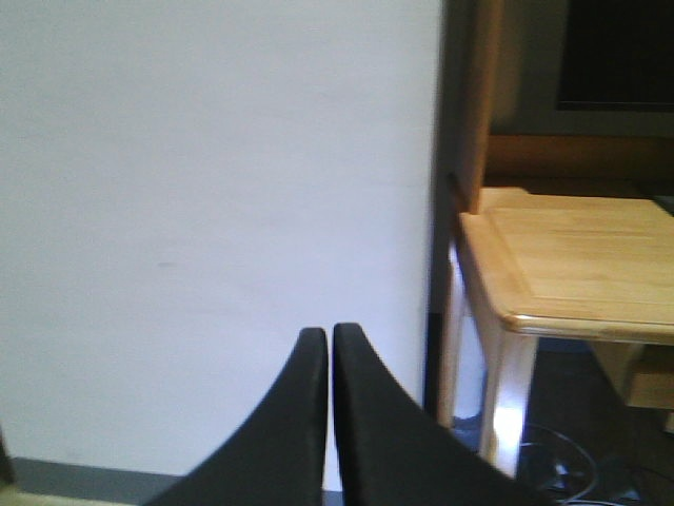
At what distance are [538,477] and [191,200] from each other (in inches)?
34.67

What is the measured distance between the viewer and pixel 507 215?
0.710 m

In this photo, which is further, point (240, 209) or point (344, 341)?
point (240, 209)

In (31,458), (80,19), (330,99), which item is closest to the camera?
(330,99)

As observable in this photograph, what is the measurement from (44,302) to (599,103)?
1.026m

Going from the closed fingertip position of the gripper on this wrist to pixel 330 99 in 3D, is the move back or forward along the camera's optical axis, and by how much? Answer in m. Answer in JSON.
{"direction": "forward", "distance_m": 0.590}

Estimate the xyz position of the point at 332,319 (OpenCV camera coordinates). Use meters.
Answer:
(0.012, 0.161, 0.932)

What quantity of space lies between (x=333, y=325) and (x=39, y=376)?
0.628 meters

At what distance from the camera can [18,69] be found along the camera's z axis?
2.655 feet

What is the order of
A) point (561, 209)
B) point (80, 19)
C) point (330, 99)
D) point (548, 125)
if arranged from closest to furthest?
1. point (330, 99)
2. point (80, 19)
3. point (561, 209)
4. point (548, 125)

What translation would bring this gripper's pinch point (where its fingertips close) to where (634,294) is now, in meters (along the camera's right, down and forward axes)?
(0.346, 0.042, 0.470)

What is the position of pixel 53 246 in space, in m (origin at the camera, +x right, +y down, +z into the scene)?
(-0.485, 0.028, 0.937)

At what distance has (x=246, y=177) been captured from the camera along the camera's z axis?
84.2cm

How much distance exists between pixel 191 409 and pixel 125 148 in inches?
21.40

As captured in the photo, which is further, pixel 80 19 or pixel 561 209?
pixel 561 209

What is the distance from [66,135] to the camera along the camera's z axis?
0.846m

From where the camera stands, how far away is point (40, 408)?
3.655 feet

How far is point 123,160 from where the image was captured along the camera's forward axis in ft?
2.800

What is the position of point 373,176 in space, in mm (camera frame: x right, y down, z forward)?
(69, -78, 754)

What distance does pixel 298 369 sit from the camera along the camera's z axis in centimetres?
9.5

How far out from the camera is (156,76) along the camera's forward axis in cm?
79.0

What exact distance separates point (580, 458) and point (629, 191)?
575 mm

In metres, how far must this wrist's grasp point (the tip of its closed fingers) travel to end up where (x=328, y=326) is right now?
0.829

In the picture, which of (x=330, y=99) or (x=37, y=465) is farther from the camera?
(x=37, y=465)

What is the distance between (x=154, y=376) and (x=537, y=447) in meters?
0.814

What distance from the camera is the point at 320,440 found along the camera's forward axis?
75 mm

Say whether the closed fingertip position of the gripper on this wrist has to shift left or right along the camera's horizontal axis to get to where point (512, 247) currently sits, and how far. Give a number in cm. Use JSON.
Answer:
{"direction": "right", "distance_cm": 22.0}
